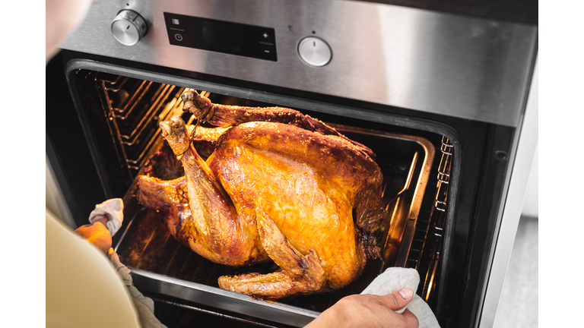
What's the roast turkey's width? Reply in plain English.
Around 0.289 m, I'd say.
Give me the range from the camera to the roast turkey. Reply in plain English.
Approximately 1.190 m.
Need depth of the oven control panel at (221, 36) from the camera. Reply in plain English.
It's about 1.009 m away.
Give an estimate of the overall length of the oven control panel at (221, 36). Reply in plain English.
Probably 0.140 m.
